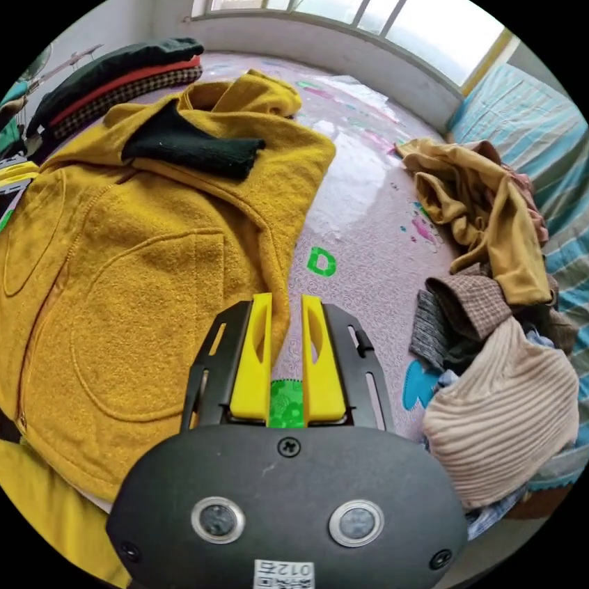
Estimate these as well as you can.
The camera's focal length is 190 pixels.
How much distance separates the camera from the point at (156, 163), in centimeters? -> about 22.1 cm
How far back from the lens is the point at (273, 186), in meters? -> about 0.250 m
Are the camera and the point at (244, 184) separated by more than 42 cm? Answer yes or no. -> no
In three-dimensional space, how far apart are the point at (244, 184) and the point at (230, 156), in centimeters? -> about 6.2 cm
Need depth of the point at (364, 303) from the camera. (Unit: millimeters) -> about 269 mm
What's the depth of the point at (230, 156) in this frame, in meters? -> about 0.241 m
